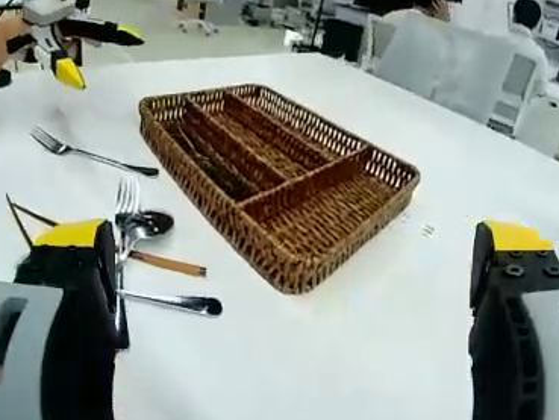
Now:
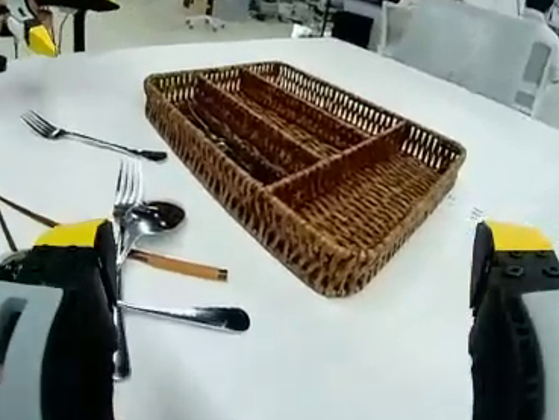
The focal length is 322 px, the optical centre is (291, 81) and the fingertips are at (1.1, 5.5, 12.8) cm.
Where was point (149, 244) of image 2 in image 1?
[144, 246]
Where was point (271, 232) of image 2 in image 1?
[242, 239]
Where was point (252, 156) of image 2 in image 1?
[231, 173]
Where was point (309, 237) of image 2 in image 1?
[269, 245]
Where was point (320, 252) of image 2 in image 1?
[277, 257]
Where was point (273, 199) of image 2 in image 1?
[242, 213]
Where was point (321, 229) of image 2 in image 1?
[283, 238]
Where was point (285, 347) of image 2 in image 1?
[248, 333]
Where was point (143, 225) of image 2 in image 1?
[139, 230]
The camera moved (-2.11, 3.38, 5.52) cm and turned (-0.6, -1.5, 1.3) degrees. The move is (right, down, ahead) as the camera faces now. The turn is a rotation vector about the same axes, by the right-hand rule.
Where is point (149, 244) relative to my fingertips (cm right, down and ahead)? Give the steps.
Match in image 1: (144, 246)
Lens distortion: too large to triangulate
Depth ≈ 21.2 cm
Right of the camera ≈ -11.2 cm
Down from the camera ≈ 12.8 cm
From the fingertips = (right, down, depth) - fingertips = (-11.2, 12.8, 21.2) - (1.1, 5.5, 12.8) = (-12.3, 7.3, 8.4) cm
Between the fingers? no
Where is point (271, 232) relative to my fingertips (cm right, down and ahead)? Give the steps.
Match in image 1: (242, 239)
Lens distortion: too large to triangulate
Depth ≈ 22.6 cm
Right of the camera ≈ -1.5 cm
Down from the camera ≈ 11.5 cm
From the fingertips = (right, down, depth) - fingertips = (-1.5, 11.5, 22.6) - (1.1, 5.5, 12.8) = (-2.6, 6.0, 9.8) cm
Between the fingers? no
